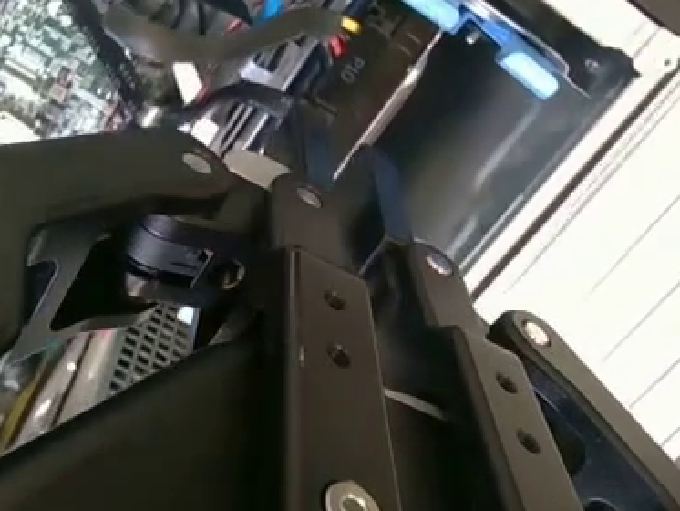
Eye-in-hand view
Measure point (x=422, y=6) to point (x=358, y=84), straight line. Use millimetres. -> About 29 mm.
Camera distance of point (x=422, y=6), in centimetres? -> About 17.0 cm.
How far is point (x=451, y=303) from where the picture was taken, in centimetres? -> About 12.0 cm.
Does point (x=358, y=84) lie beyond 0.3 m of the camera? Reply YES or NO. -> NO.
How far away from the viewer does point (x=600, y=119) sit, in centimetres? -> About 18.1 cm.
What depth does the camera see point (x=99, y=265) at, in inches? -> About 4.1 in.
